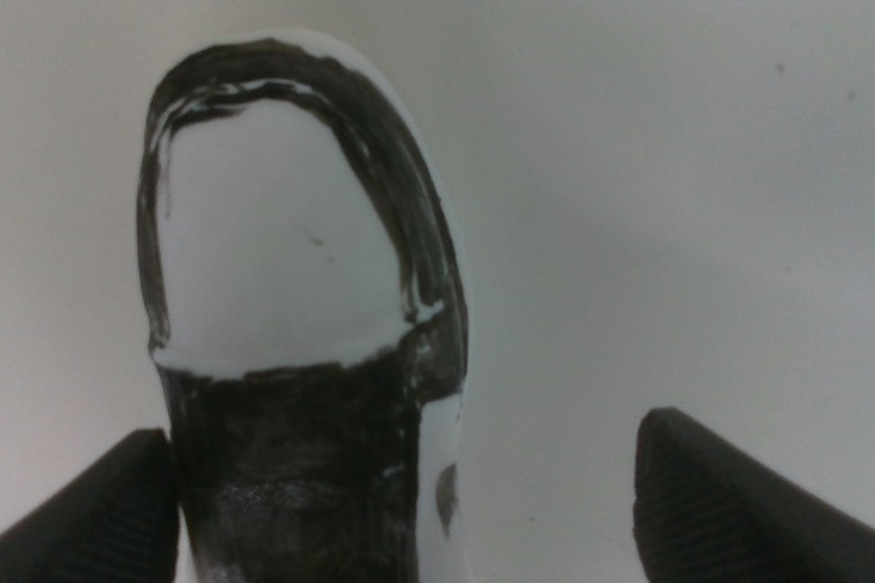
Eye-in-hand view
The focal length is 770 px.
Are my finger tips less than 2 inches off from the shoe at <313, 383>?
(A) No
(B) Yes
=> B
